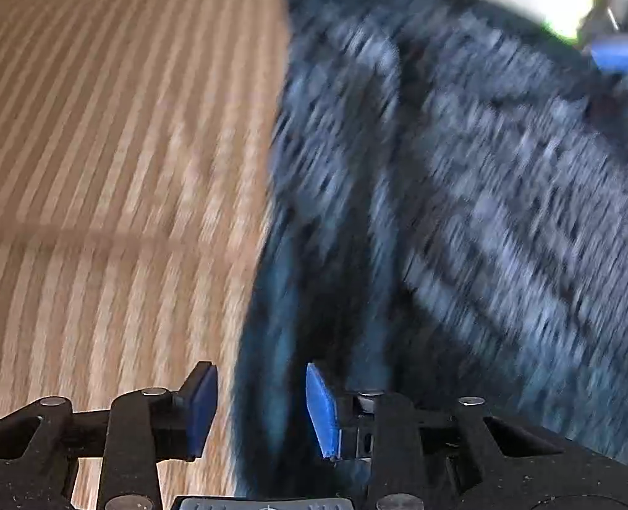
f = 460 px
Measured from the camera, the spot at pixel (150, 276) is 24.8 centimeters away.
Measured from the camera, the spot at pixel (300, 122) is 31.8 centimeters away.
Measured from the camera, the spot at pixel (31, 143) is 27.6 centimeters away.
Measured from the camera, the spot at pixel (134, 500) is 5.8 centimeters away.
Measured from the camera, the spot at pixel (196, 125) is 30.7 centimeters away.
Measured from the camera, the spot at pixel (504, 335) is 26.8 centimeters away.
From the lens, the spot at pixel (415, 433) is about 8.2 centimeters away.
